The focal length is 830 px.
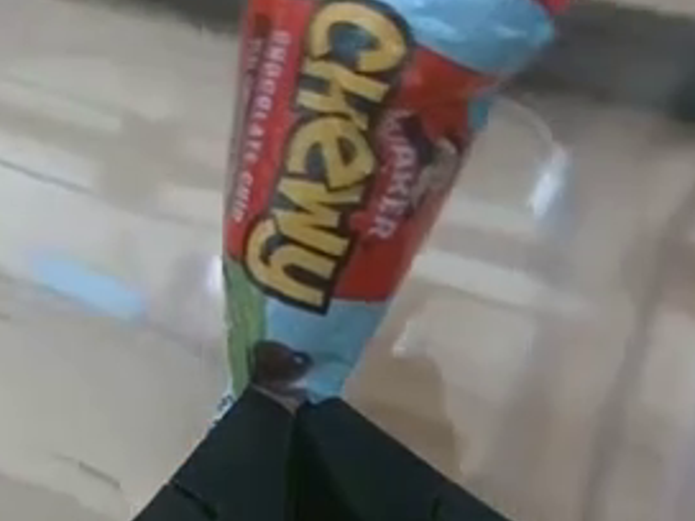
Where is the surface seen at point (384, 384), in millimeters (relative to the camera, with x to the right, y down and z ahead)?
(9, 33, 226)

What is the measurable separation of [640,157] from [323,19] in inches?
6.59

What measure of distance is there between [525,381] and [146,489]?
10.5 cm

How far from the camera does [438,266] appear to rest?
230 mm

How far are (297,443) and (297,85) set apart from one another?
38 millimetres

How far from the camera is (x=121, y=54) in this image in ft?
0.799

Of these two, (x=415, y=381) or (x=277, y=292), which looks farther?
(x=415, y=381)

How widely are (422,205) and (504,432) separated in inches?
5.57

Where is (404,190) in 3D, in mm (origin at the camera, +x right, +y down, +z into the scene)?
(6, -8, 92)

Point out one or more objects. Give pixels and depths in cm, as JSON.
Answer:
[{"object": "red-and-blue granola bar", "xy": [369, 90], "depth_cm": 8.7}]

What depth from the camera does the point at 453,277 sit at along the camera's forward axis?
23.0cm

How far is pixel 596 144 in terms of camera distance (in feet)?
0.770

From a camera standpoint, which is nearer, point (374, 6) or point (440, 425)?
point (374, 6)

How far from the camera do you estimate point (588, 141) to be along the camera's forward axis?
235 mm

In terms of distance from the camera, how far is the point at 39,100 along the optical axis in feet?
0.796

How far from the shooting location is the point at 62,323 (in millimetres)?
231

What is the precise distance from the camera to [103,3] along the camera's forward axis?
0.247m
